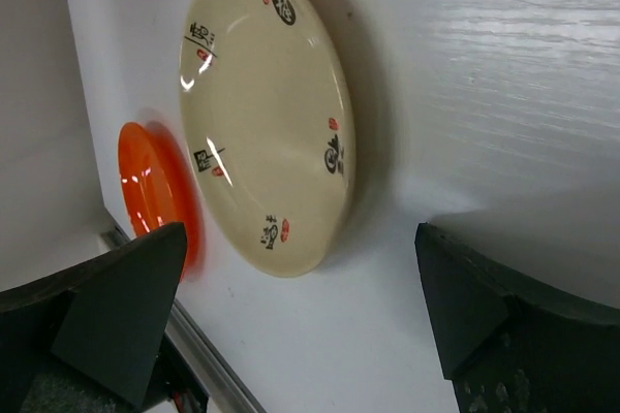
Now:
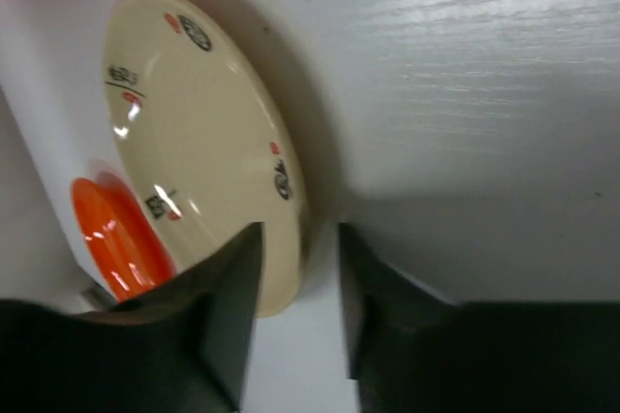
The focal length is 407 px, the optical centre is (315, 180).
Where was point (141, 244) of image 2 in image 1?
[177, 193]
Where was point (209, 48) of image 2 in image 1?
[292, 22]
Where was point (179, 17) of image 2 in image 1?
out of view
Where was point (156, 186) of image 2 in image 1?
[208, 140]
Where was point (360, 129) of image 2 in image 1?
[417, 119]
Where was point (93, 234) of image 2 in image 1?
[131, 178]
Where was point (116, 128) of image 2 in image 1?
[182, 81]
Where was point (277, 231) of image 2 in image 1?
[315, 201]
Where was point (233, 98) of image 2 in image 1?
[302, 72]
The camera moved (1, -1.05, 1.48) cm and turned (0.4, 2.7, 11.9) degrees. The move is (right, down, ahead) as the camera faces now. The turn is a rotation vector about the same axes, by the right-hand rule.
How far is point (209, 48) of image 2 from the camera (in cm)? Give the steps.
Match in image 1: (292, 22)
Lens distortion: small
Corrected for the turn = (292, 22) rotated by (-0.4, -2.7, -11.9) degrees = (241, 35)
Parallax in x = 241 − 209 = 32 px
Pixels from centre = 241 − 315 = -74 px
Depth = (focal length × move right − pixels from centre × move ahead) ÷ parallax = (407 × 1 − (-74) × 1.48) ÷ 32 = (407 − (-109.52)) ÷ 32 = 516.52 ÷ 32 = 16.1 cm
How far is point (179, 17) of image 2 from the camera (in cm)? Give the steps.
Match in image 1: out of view, so can't triangulate
Depth by eye ≈ 15.4 cm
